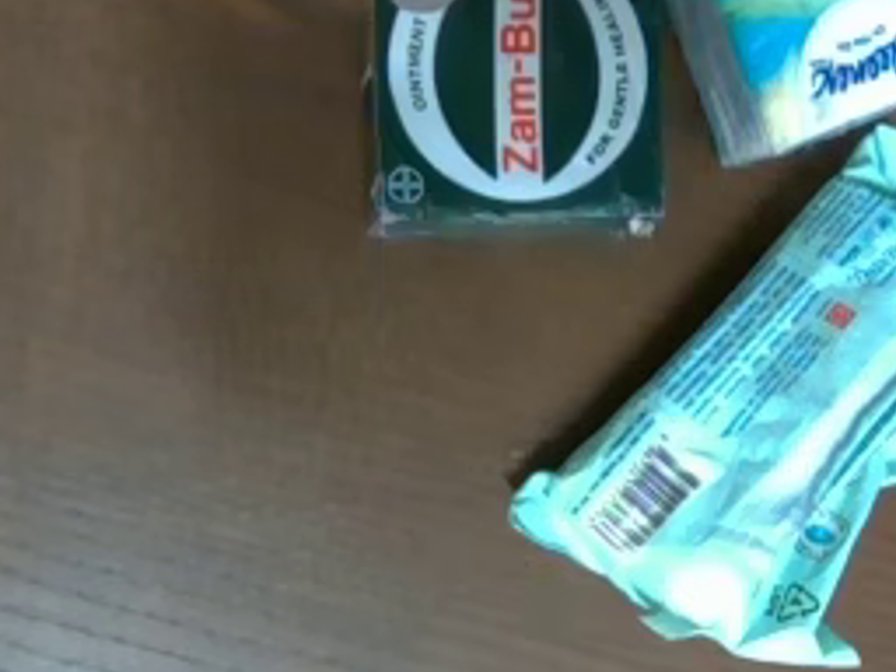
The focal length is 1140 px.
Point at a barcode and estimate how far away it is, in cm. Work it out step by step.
Location: (659, 484)
Edge pixels: (605, 542), (679, 462)
Span in pixels = sqrt((679 - 605)^2 + (542 - 462)^2) = 109 px
True span ≈ 2.3 cm
Distance = focal length * true span / span in pixels = 1140 * 2.3 / 109 = 24.1 cm
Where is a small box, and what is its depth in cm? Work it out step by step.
Location: (519, 8)
Edge pixels: (369, 78), (656, 78)
Span in pixels = 656 - 369 = 287 px
True span ≈ 6.1 cm
Distance = focal length * true span / span in pixels = 1140 * 6.1 / 287 = 24.2 cm
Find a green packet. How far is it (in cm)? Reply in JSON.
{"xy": [883, 358], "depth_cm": 24.1}
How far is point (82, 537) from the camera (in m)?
0.253
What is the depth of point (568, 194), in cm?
24.0
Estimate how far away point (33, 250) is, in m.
0.249
